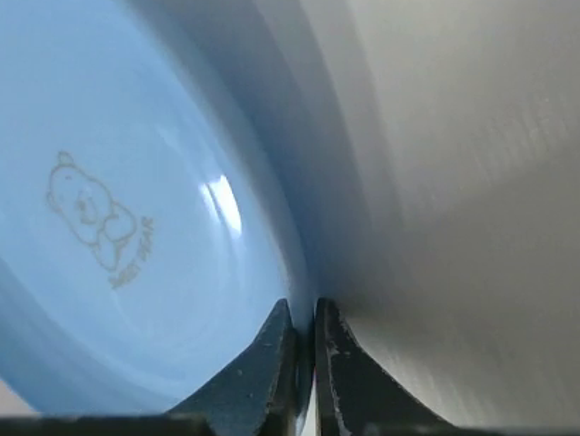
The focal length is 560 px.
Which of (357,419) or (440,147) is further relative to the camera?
(440,147)

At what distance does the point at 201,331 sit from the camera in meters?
0.179

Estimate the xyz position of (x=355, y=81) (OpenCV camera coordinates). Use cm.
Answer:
(1.3, -2.7, 10.8)

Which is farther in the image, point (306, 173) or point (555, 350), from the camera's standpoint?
point (306, 173)

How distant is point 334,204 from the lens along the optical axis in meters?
0.128

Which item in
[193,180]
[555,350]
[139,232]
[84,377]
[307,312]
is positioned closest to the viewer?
[555,350]

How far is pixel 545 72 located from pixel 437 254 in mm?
42

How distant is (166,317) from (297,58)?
0.351ft

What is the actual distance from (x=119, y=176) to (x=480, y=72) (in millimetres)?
119

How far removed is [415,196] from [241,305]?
0.072 m

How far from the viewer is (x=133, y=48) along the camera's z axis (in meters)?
0.144

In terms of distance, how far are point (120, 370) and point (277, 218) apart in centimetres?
11.7

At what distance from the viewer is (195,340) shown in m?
0.183

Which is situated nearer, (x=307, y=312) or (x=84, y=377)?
(x=307, y=312)

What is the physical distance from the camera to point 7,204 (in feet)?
0.697

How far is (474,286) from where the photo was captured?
0.343ft

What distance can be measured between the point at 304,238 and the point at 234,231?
21 mm

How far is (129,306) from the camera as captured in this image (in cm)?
20.0

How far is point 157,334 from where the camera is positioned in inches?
7.71

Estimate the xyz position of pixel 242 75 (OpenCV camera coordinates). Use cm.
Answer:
(-1.1, -3.5, 13.7)

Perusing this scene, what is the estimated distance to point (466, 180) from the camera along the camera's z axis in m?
0.097

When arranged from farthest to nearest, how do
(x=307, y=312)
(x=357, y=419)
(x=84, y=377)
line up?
(x=84, y=377) → (x=307, y=312) → (x=357, y=419)

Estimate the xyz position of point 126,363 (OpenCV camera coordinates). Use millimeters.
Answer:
(-62, 55, 213)
